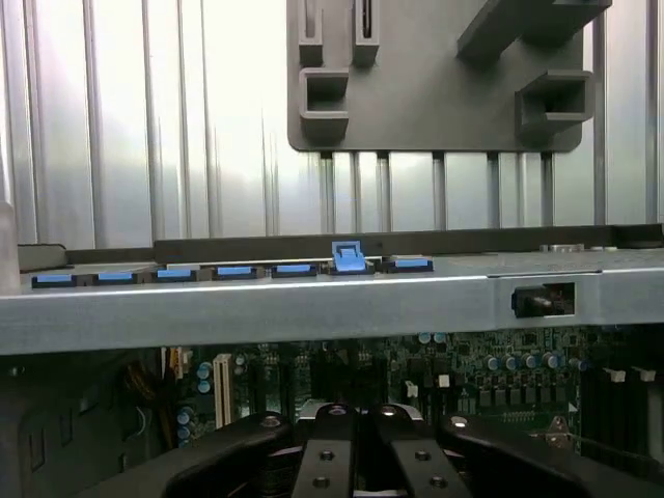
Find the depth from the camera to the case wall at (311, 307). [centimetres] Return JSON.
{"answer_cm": 11.9}

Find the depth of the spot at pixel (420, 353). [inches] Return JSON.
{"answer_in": 10.7}

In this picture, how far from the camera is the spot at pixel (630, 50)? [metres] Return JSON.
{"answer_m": 0.294}

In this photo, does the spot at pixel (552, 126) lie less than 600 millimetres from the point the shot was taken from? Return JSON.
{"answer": true}

